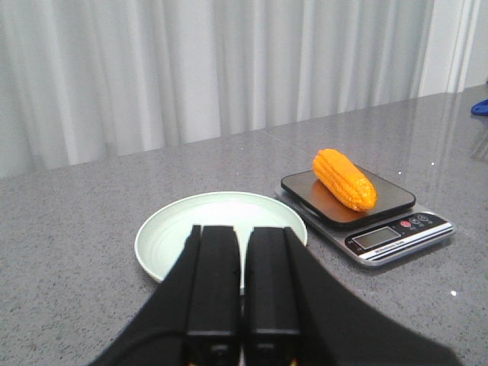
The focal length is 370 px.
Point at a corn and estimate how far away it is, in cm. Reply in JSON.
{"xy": [334, 169], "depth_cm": 48.1}
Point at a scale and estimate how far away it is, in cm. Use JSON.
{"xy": [386, 232], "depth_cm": 43.6}
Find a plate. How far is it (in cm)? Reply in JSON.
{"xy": [162, 236], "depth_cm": 46.5}
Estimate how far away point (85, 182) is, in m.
0.65
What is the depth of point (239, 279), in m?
0.09
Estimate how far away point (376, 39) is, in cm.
98.2
